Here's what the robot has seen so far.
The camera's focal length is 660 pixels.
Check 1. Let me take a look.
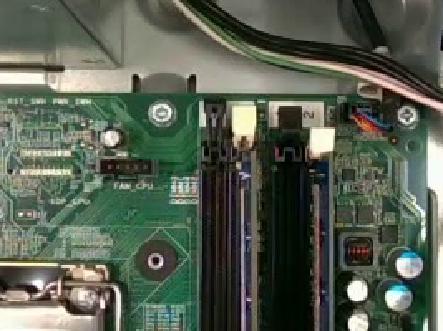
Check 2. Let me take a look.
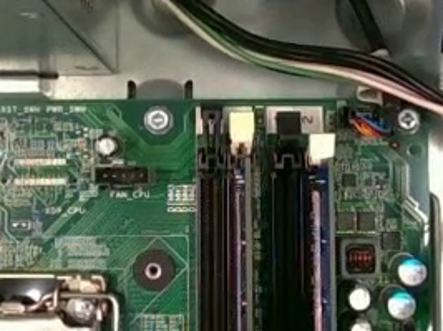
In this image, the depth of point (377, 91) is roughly 189 mm.
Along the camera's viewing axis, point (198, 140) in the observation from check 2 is 188 mm out.
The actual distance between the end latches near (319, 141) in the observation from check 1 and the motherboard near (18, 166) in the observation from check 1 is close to 87 mm.
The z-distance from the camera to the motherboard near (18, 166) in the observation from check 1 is 193 mm.
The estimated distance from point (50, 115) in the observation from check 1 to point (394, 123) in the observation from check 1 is 101 mm.
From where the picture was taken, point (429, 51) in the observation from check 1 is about 202 mm away.
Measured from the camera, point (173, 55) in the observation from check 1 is 204 mm away.
